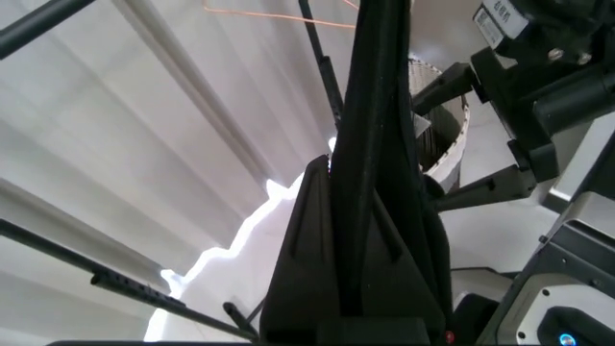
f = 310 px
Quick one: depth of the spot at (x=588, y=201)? roughly 15.8 in
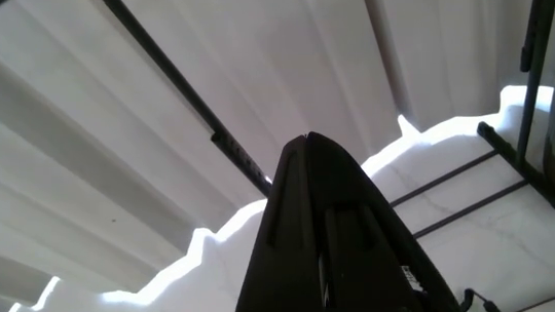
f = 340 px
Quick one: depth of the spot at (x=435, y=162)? roughly 49.4 in
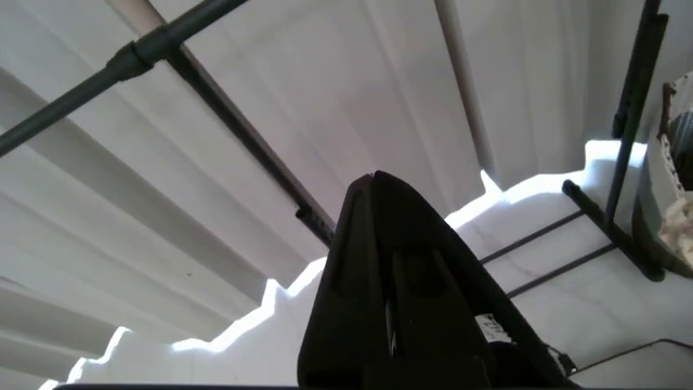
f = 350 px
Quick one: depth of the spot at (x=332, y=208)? roughly 46.6 in
